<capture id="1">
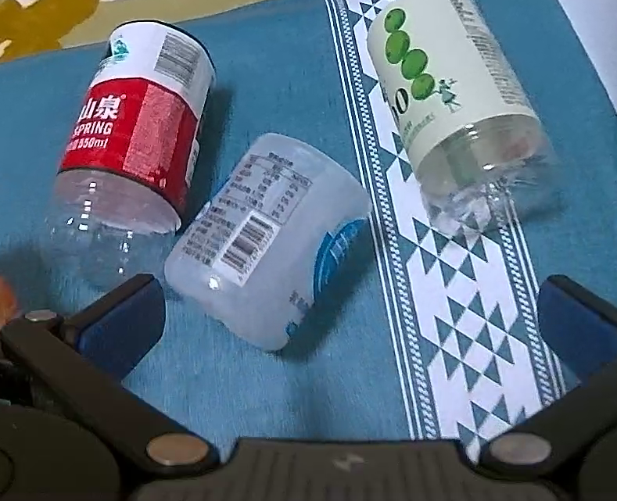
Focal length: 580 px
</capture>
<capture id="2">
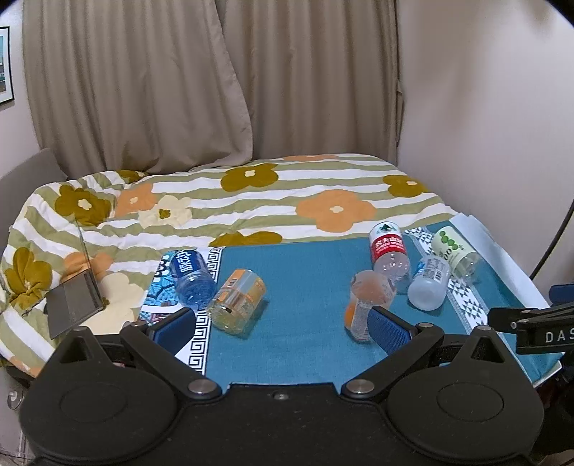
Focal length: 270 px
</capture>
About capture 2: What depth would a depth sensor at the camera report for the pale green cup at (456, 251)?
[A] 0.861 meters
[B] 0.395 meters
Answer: [B] 0.395 meters
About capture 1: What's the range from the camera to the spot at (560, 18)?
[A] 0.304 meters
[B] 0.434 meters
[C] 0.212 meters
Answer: [A] 0.304 meters
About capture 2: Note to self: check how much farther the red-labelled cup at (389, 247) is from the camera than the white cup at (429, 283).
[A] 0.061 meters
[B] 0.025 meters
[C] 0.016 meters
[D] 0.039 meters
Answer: [A] 0.061 meters
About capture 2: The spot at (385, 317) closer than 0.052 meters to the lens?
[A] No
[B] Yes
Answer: [A] No
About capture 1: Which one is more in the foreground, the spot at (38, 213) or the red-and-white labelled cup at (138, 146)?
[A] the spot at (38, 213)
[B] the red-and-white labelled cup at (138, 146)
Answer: [B] the red-and-white labelled cup at (138, 146)
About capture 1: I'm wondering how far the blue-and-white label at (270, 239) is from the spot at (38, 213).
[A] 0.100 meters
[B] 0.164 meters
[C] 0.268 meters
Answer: [B] 0.164 meters
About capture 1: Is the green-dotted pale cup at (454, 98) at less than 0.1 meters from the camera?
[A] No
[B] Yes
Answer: [A] No
